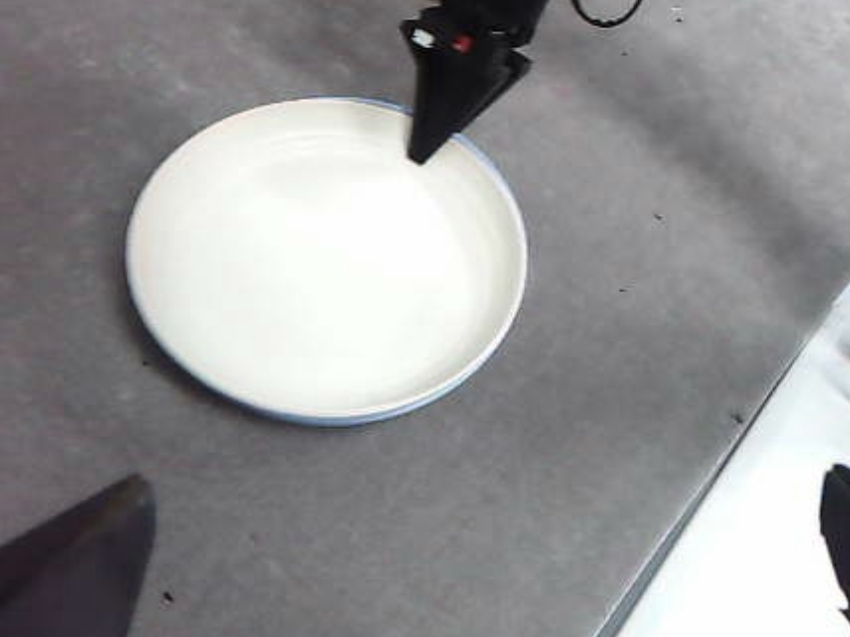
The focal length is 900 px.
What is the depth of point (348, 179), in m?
0.562
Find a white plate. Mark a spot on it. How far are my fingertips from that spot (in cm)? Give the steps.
Where the fingertips would meet: pixel (498, 495), depth ≈ 12.3 cm
White plate: pixel (332, 278), depth ≈ 51.5 cm
Ahead = object depth - fingertip depth = 51.5 - 12.3 = 39.2 cm
Right of the fingertips ≈ -9.2 cm
Down from the fingertips ≈ -3.0 cm
Total distance = sqrt(ahead^2 + right^2 + down^2) = sqrt(39.2^2 + (-9.2)^2 + (-3.0)^2) = 40.4 cm
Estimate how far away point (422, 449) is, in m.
0.469
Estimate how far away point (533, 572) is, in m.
0.441
